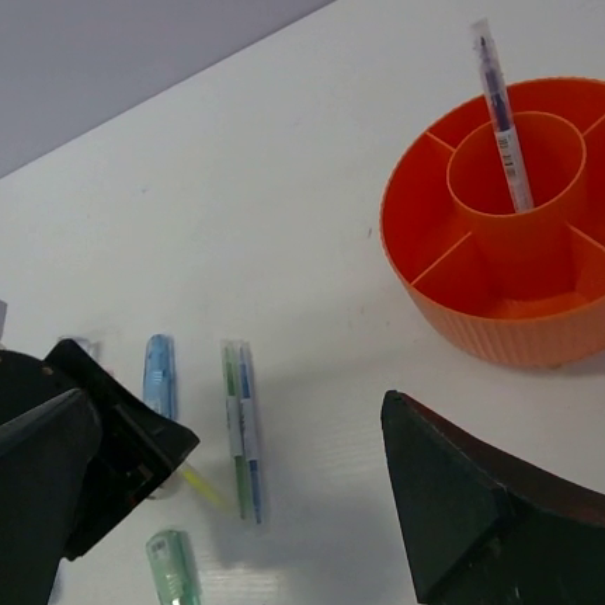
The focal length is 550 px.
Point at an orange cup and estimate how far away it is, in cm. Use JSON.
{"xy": [542, 287], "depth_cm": 31.3}
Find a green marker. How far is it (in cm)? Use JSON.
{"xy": [230, 354], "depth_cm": 45.3}
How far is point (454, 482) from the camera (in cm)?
9.5
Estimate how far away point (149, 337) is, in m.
0.507
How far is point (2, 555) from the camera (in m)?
0.098
